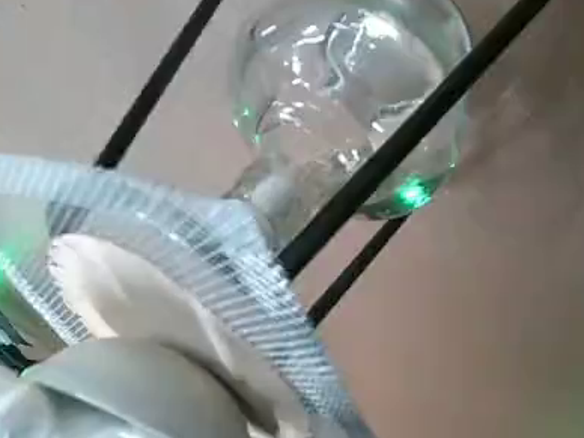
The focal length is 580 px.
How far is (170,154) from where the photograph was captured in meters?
0.330

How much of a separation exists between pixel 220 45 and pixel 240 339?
6.41 inches

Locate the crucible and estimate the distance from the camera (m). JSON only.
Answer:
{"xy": [152, 396], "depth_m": 0.128}

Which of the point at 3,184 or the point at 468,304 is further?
the point at 468,304

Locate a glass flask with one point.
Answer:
[351,51]

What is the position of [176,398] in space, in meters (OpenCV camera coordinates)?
(-0.026, 0.041, 0.130)

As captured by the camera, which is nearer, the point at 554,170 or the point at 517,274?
the point at 554,170

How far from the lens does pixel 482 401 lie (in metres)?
0.343

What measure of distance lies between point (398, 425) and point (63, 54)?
338mm

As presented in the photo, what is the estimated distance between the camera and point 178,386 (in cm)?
13.3

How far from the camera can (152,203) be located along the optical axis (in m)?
0.104

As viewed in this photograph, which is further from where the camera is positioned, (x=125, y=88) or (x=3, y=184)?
(x=125, y=88)

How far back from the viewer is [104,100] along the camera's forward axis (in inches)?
12.86

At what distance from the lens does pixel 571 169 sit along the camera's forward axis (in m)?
0.203

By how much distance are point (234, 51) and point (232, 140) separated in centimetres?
5.4

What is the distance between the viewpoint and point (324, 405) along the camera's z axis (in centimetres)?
12.0

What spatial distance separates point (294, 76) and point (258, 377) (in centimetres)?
8.9

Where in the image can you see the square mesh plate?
(252,271)

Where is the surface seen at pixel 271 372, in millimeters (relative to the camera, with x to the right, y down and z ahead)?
(-4, 33, 124)

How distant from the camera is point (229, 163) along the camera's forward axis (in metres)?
0.307

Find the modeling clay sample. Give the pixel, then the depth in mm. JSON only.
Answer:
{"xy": [41, 428], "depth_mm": 126}
